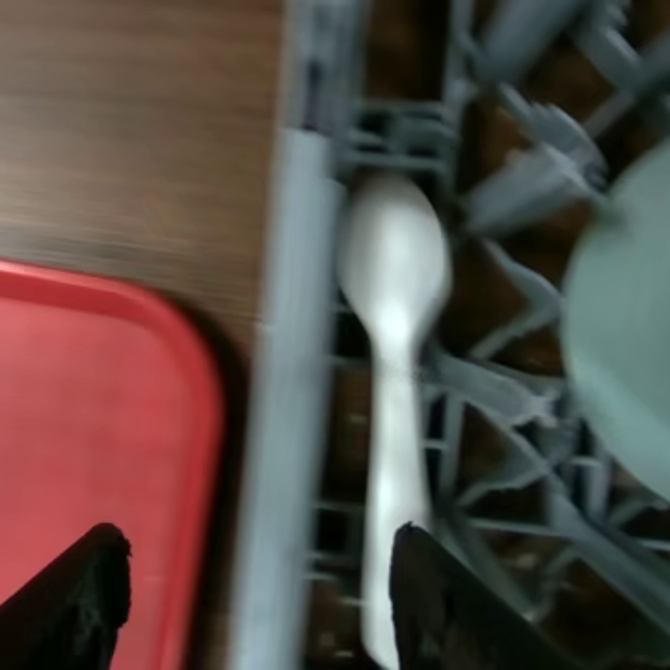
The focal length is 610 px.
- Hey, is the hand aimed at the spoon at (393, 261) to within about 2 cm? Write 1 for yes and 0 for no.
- 0
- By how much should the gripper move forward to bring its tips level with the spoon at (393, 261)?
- 0.118 m
